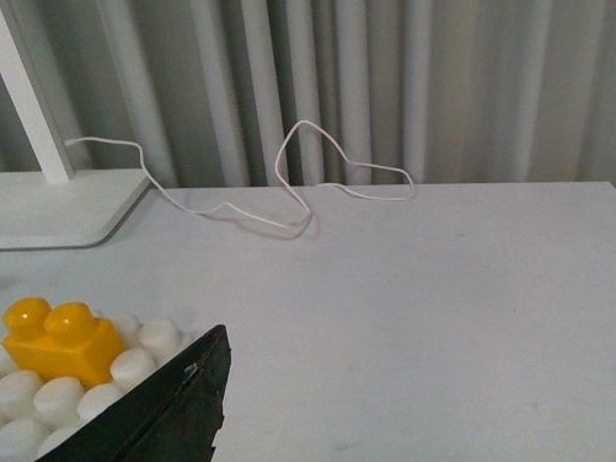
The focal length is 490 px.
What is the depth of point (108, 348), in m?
0.33
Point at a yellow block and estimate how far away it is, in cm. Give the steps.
Pixel: (55, 342)
Edge pixels: (56, 376), (70, 302)
Span in pixels = √((70 − 56)² + (376 − 302)²) = 75 px
Actual span ≈ 5.1 cm
Depth = focal length × actual span / span in pixels = 490 × 5.1 / 75 = 33.3 cm
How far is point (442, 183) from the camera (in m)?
0.66
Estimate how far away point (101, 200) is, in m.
0.55
